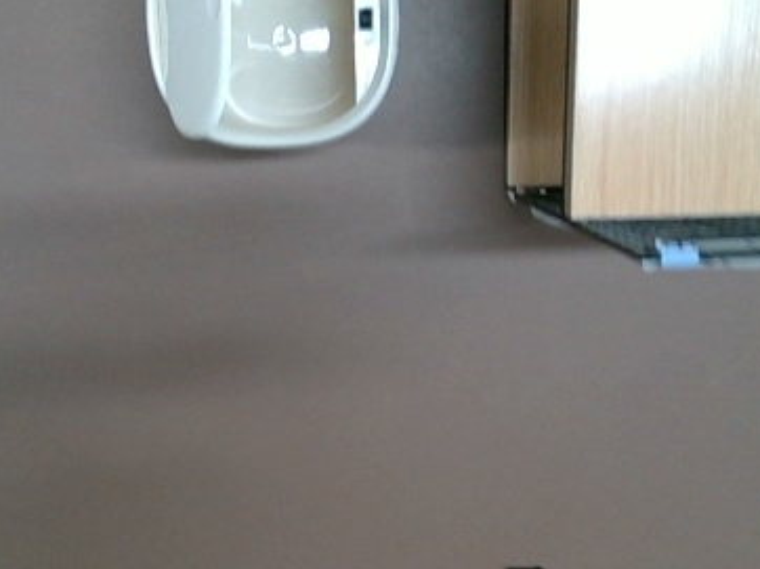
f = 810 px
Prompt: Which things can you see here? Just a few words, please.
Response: Rounded white hollow object, wood-grain panels, small light-blue piece, brownish-grey surface

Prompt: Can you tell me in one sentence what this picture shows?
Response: A blurry view of a plain brownish-grey surface, with a rounded white hollow object at the top and light wood-grain panels with dark edges at the upper right.

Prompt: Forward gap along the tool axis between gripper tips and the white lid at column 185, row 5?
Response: about 0.286 m

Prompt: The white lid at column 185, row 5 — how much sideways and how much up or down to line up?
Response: left 0.066 m / up 0.163 m

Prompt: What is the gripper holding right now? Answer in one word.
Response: Nothing

